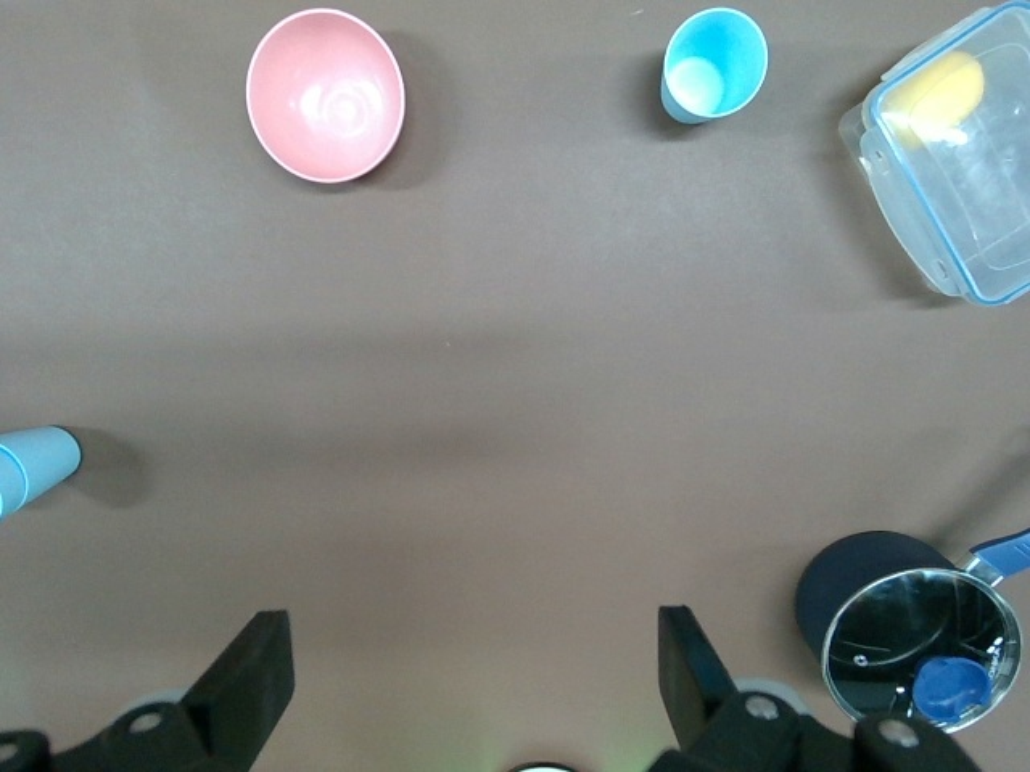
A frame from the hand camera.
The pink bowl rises 4.9 cm from the table.
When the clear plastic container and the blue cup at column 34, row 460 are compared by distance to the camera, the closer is the clear plastic container.
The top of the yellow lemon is 6.2 cm above the table.
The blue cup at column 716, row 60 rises 5.8 cm from the table.
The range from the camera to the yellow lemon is 48.2 cm.
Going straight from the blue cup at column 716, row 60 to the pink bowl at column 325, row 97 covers 34.0 cm.
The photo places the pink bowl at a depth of 54.9 cm.
